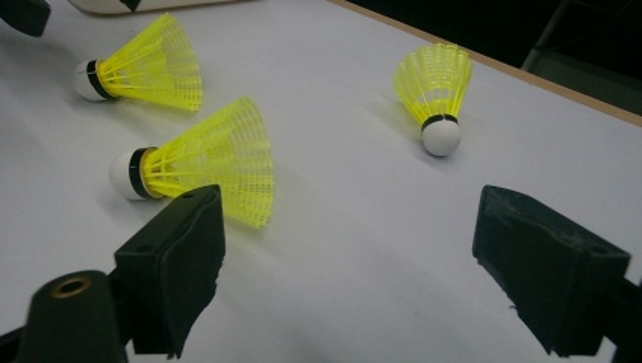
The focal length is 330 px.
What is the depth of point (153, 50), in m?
0.217
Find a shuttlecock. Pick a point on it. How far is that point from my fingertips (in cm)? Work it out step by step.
Where the fingertips would meet: at (346, 200), depth: about 11.2 cm
Shuttlecock: at (430, 79), depth: about 24.7 cm
Ahead = object depth - fingertip depth = 24.7 - 11.2 = 13.5 cm
Right of the fingertips: about 7.4 cm
Down from the fingertips: about -8.3 cm
Distance = sqrt(ahead^2 + right^2 + down^2) = sqrt(13.5^2 + 7.4^2 + (-8.3)^2) = 17.5 cm
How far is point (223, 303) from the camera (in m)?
0.142
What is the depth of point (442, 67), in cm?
24.7
